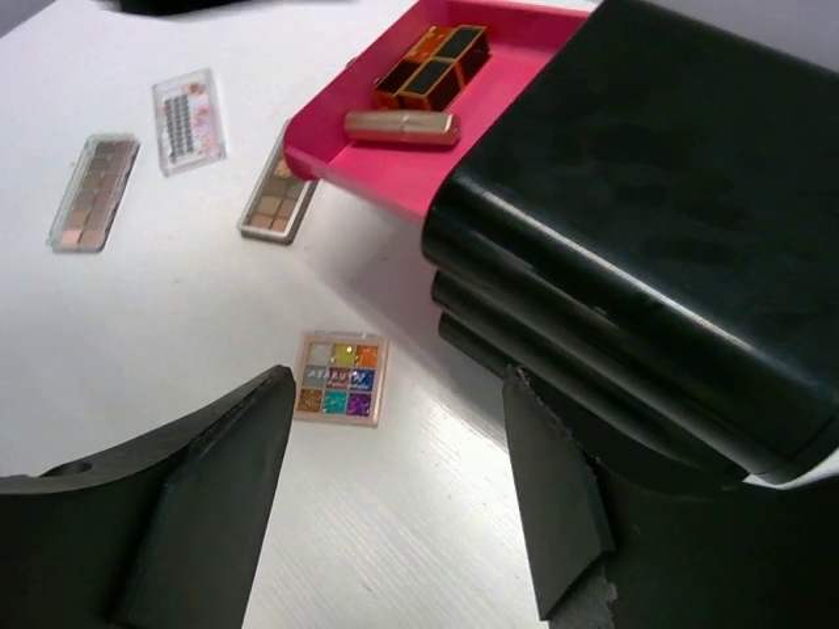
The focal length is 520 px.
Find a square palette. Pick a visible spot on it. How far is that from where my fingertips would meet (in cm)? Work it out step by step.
Where the fingertips would meet: pixel (398, 379), depth: about 14.9 cm
Square palette: pixel (342, 363), depth: about 40.3 cm
Ahead = object depth - fingertip depth = 40.3 - 14.9 = 25.4 cm
Right of the fingertips: about -5.4 cm
Down from the fingertips: about 1.6 cm
Total distance = sqrt(ahead^2 + right^2 + down^2) = sqrt(25.4^2 + (-5.4)^2 + 1.6^2) = 26.0 cm
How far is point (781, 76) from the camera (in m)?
0.241
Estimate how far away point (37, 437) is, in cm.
41.2
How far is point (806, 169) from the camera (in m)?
0.220
